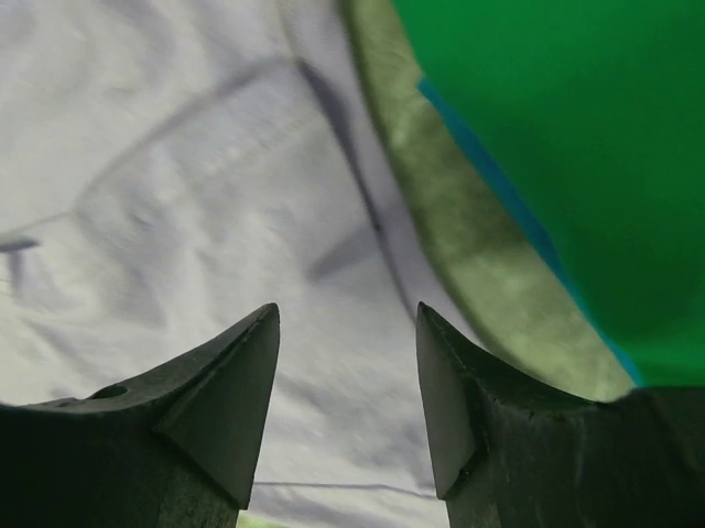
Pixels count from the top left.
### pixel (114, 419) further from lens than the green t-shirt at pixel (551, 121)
Nope

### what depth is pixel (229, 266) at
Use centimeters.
18.5 centimeters

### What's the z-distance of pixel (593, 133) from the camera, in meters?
0.085 meters

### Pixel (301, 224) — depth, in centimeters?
17.1 centimeters

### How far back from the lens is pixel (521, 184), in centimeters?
10.4 centimeters

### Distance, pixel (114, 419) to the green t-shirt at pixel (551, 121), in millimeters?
91 millimeters

